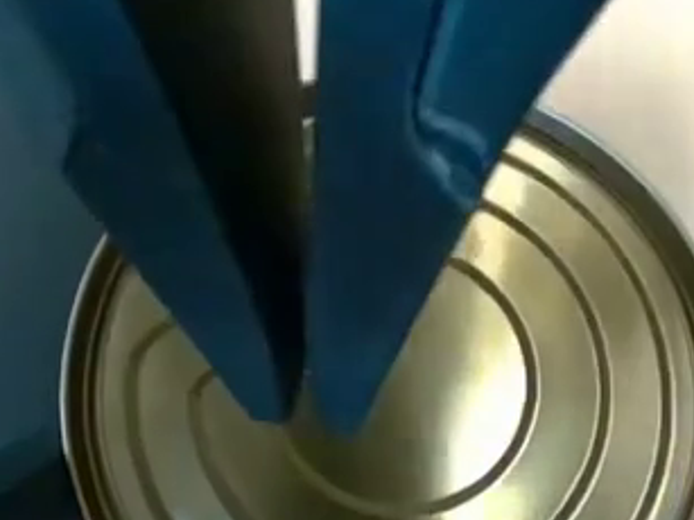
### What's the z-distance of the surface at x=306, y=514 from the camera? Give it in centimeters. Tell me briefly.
About 8.4cm from the camera.

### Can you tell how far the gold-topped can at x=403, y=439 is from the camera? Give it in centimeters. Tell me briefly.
The gold-topped can at x=403, y=439 sits about 8.6cm away.

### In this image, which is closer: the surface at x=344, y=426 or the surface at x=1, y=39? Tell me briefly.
The surface at x=1, y=39 is closer.

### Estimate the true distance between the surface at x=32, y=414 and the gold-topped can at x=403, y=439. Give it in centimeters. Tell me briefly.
Around 11.0cm, point to point.

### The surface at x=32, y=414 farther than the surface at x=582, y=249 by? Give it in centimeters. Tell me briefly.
Just about 6.8cm.

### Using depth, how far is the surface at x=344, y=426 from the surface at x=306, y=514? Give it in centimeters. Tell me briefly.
Around 1.5cm.

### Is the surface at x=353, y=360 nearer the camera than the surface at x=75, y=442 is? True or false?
True.

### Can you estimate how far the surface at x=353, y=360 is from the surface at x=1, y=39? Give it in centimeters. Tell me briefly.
~3.8cm

